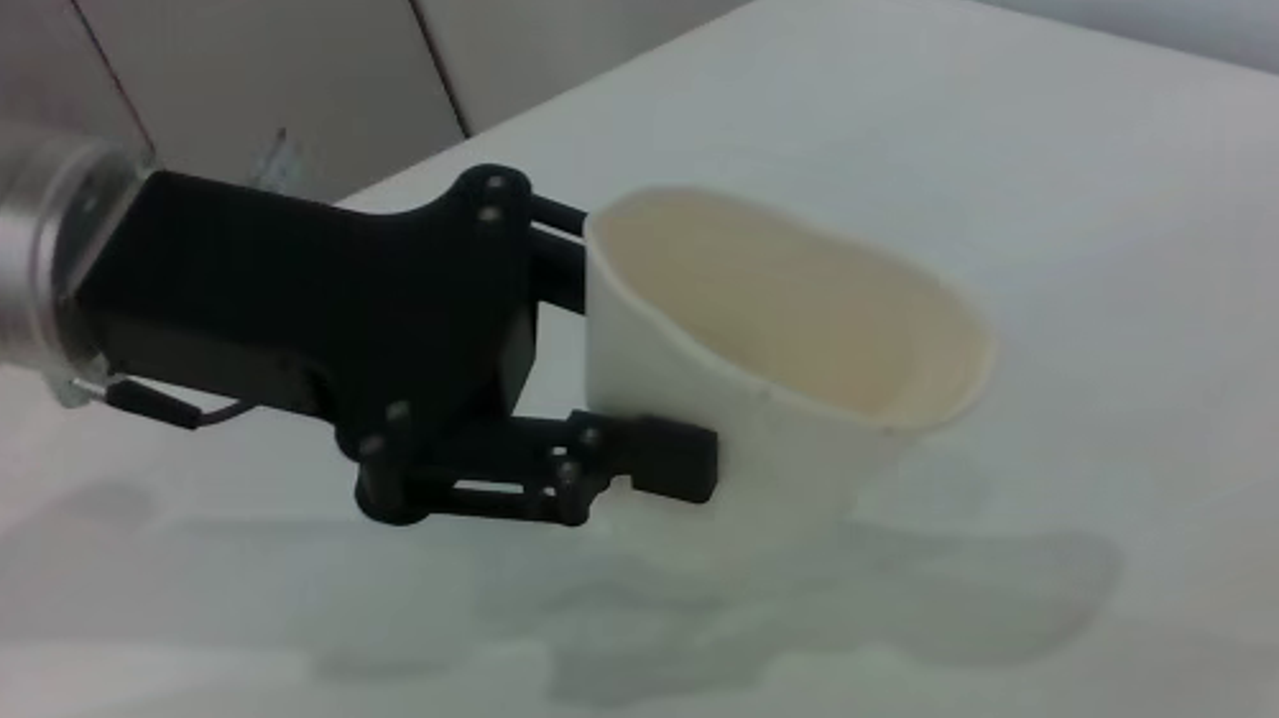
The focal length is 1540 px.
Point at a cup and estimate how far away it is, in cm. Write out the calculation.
Position in the image: (772, 330)
Opposite edges: (588, 381), (986, 375)
Apparent size = √((986 − 588)² + (381 − 375)²) = 398 px
Actual size ≈ 8.6 cm
Depth = focal length × actual size / apparent size = 1540 × 8.6 / 398 = 33.3 cm
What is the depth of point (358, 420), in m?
0.304
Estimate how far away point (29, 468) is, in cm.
57.5
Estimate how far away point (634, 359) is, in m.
0.316
